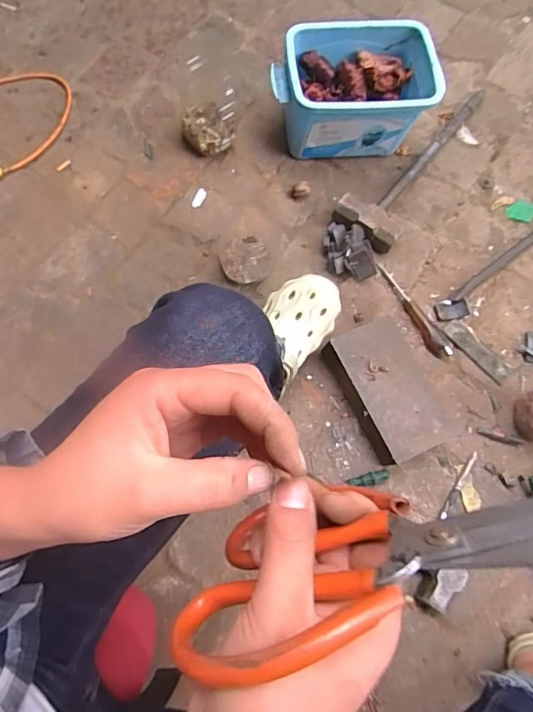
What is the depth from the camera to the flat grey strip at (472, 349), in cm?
80.2
